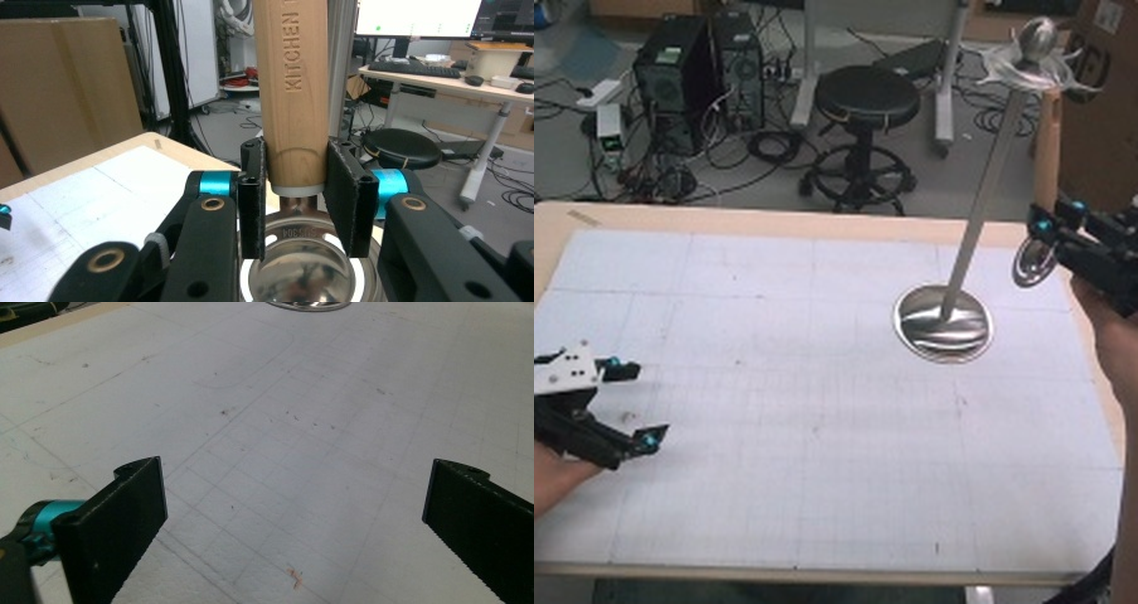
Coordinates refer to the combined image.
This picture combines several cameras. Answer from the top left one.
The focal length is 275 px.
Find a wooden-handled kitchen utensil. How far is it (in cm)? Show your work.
Position in the image: (290, 94)
Edge pixels: (261, 99), (328, 97)
Size in pixels = √((328 - 261)² + (99 - 97)²) = 67 px
True size ≈ 2.5 cm
Distance from the camera = focal length · true size / size in pixels = 275 · 2.5 / 67 = 10.3 cm
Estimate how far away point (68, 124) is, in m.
1.570
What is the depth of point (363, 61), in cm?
294.0
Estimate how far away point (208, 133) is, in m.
2.214
